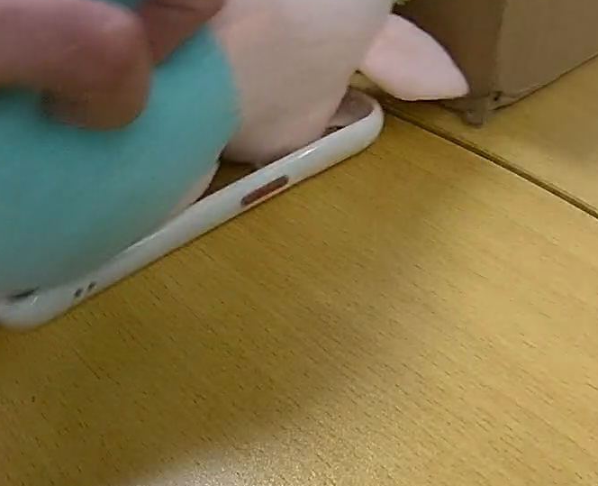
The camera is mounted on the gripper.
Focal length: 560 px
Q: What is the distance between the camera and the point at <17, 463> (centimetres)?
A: The depth is 12.0 centimetres.
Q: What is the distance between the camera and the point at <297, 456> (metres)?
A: Roughly 0.119 metres from the viewpoint.
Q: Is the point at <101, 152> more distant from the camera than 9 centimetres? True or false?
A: true
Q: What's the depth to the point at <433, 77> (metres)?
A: Roughly 0.196 metres.
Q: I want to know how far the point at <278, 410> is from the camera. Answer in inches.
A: Its depth is about 5.1 inches.
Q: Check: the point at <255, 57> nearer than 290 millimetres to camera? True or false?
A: true
